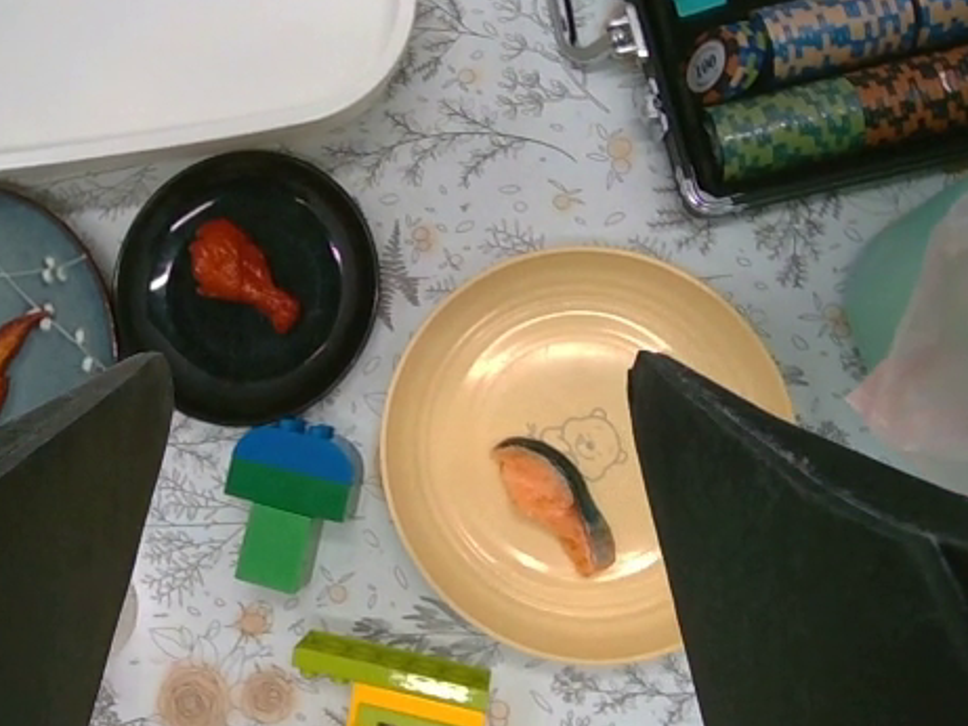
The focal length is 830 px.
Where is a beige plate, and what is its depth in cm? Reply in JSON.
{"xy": [528, 351], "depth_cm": 43.0}
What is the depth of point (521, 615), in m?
0.402
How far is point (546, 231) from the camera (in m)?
0.444
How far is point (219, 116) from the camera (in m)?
0.481
